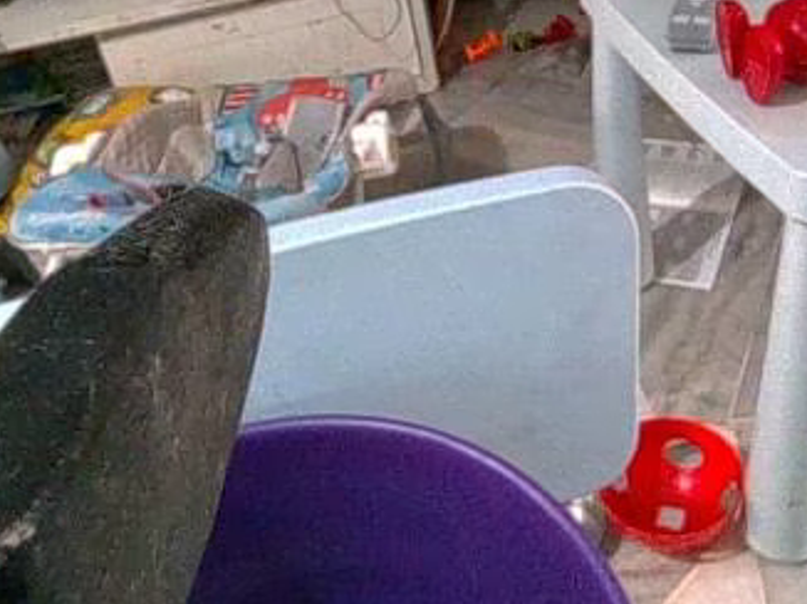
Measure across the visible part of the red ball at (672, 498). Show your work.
Actual span ≈ 14.3 cm
Endpoints: (648, 548), (710, 424)
Span in the image = √((710 - 648)² + (548 - 424)²) = 139 px
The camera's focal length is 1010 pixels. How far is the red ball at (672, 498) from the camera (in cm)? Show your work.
Depth = focal length × actual span / span in the image = 1010 × 14.3 / 139 = 103.9 cm
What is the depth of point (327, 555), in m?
0.463
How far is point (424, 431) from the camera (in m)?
0.417
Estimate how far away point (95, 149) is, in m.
1.231
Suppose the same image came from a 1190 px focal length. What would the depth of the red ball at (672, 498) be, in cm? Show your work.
Depth = focal length × actual span / span in the image = 1190 × 14.3 / 139 = 122.4 cm
